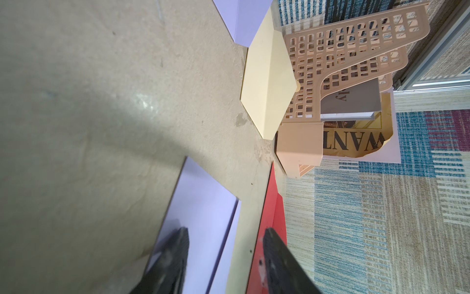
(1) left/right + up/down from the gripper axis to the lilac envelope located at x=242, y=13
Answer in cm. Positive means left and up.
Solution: [-1.5, 12.1]
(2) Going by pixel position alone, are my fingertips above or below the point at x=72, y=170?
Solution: below
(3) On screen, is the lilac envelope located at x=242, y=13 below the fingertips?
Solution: no
